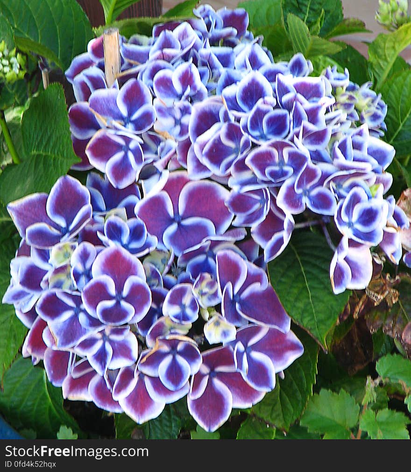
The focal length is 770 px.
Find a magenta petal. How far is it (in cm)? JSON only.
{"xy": [156, 213], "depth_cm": 50.9}
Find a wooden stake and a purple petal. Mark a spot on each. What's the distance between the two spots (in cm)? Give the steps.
Wooden stake: at (111, 54), depth ~ 54.2 cm
Purple petal: at (212, 405), depth ~ 52.8 cm
Difference in the image plane ~ 25.3 cm
Depth difference = 54.2 - 52.8 = 1.4 cm
Total distance = sqrt(difference in the image plane**2 + depth difference**2) = sqrt(25.3**2 + 1.4**2) = 25.3 cm
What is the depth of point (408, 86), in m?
0.662
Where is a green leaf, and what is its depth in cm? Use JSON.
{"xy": [308, 284], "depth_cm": 52.3}
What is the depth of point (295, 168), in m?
0.500
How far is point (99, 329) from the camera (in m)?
0.495
